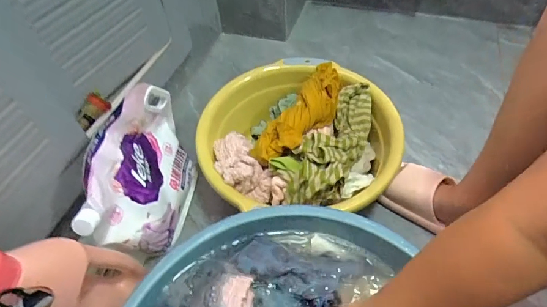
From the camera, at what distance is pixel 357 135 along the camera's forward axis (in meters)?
0.612

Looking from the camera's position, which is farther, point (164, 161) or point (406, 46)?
point (406, 46)

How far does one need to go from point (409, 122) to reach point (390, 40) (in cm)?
28.5

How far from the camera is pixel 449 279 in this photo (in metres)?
0.309

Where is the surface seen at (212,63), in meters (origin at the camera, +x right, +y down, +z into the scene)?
(-0.196, -0.288, 1.095)

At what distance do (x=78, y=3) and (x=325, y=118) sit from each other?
2.026ft

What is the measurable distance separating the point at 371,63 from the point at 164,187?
62.5 centimetres

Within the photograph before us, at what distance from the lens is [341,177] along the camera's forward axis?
0.511 m

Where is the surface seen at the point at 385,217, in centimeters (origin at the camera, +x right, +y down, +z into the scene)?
(21.8, 12.4, 66.7)

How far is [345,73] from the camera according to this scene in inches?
27.99

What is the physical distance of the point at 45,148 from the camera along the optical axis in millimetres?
558

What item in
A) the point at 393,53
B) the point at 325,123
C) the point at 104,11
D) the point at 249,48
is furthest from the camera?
the point at 249,48

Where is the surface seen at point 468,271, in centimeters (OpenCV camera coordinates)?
(16.9, 10.2, 29.7)

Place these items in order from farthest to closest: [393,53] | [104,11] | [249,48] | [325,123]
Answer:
[249,48], [393,53], [104,11], [325,123]

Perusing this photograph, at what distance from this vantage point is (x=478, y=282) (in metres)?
0.298

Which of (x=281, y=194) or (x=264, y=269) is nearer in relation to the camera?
(x=264, y=269)

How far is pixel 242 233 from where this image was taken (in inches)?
19.38

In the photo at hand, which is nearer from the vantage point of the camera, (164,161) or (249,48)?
(164,161)

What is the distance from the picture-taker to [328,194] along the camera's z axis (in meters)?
0.531

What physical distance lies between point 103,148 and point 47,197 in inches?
7.08

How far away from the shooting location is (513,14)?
3.420ft

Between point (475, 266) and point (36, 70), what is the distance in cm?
62.3

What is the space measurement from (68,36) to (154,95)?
0.405 metres
